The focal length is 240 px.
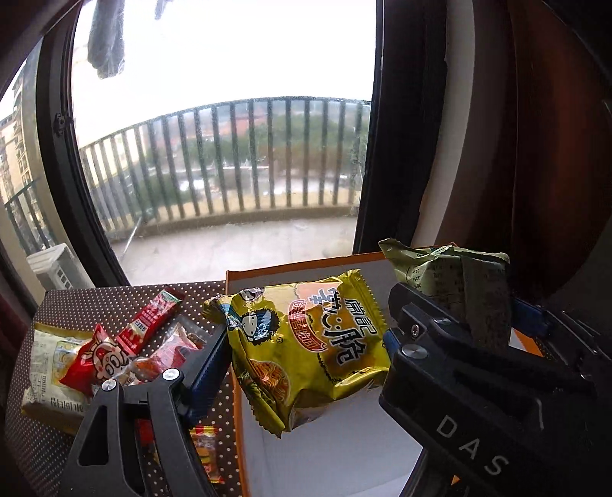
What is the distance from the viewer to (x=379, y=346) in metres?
0.103

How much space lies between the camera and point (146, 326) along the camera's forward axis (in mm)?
270

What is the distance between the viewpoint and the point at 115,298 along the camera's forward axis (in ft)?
1.027

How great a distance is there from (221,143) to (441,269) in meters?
0.448

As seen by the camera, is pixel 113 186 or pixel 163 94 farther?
pixel 113 186

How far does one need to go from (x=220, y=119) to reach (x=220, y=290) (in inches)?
12.39

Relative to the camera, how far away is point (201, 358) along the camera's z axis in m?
0.081

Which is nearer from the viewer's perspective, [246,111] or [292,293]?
[292,293]

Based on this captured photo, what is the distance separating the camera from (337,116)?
39.1cm

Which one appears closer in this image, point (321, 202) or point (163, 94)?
point (163, 94)

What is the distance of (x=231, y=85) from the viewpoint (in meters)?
0.320

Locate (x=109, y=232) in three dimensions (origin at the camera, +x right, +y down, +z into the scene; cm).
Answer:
(-52.9, -8.5, 45.2)

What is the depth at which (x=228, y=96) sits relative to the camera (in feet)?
1.100

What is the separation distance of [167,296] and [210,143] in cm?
29.7

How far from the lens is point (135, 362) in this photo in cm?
20.9

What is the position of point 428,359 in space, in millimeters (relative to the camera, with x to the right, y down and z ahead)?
(40, 32, 68)

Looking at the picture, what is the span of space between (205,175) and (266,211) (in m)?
0.158

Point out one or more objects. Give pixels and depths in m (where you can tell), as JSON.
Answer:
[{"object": "red packet", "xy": [91, 363]}, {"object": "dotted cloth", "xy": [114, 301], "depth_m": 0.307}, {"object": "yellow noodle packet", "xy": [306, 344], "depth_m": 0.100}, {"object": "pale packet", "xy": [49, 366]}, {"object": "red stick", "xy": [148, 321], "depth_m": 0.277}]
